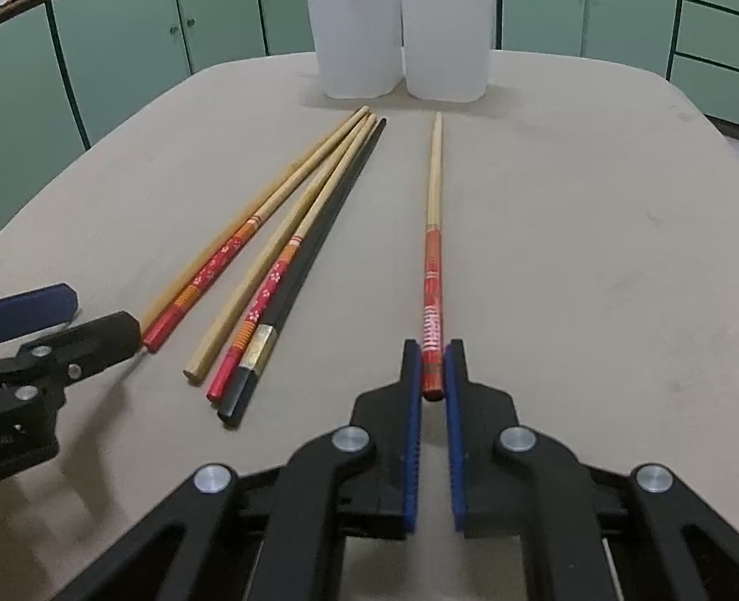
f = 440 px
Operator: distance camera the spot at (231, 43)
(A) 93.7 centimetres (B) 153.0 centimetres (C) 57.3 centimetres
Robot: B
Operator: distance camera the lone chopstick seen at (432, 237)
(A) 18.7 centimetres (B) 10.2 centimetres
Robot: A
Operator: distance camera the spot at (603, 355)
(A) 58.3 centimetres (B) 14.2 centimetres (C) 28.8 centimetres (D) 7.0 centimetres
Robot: B
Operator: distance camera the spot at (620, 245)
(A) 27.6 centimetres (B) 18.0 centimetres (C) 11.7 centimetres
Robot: B
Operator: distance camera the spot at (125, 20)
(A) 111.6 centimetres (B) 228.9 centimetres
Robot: A
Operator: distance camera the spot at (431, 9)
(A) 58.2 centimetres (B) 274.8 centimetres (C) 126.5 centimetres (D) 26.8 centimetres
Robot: D
